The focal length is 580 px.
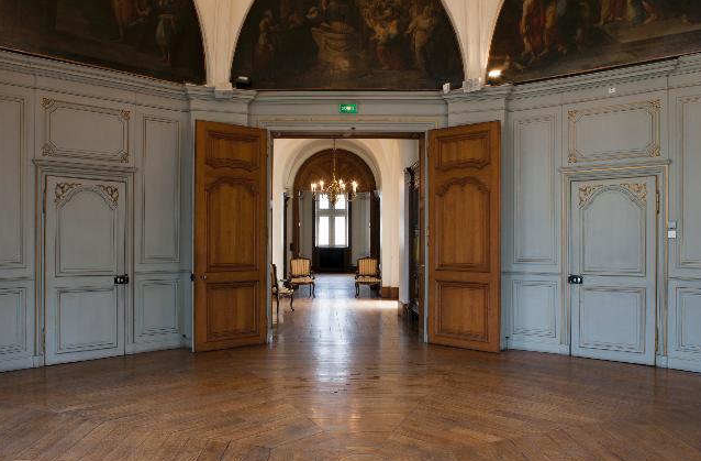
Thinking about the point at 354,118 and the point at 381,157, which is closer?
the point at 354,118

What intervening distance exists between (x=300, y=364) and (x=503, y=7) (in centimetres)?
560

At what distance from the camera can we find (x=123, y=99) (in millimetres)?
7400

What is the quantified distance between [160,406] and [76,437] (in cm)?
91

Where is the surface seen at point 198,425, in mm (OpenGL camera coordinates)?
(-1218, -1556, -4555)

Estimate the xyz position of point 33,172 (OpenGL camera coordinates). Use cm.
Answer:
(-370, 68, -664)

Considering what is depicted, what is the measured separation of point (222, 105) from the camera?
815 centimetres

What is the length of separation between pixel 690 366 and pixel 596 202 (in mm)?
2205

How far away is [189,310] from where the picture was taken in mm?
7958

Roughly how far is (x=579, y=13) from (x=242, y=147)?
4.74 meters

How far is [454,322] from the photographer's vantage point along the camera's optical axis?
8.05 meters

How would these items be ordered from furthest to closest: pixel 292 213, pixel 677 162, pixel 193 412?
pixel 292 213 → pixel 677 162 → pixel 193 412

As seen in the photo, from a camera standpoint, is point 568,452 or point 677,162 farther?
point 677,162

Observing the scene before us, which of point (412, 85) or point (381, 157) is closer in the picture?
point (412, 85)

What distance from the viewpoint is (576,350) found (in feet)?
25.0

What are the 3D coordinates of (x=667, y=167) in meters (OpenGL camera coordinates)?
(3.75, 0.74, -7.00)

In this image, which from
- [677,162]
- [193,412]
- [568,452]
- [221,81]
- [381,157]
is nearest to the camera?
[568,452]

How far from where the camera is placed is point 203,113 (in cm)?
805

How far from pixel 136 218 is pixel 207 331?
1757 millimetres

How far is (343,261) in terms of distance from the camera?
25.4 m

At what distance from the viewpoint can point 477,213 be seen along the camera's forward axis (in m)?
7.86

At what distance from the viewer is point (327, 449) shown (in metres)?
4.05

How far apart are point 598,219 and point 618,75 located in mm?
1787
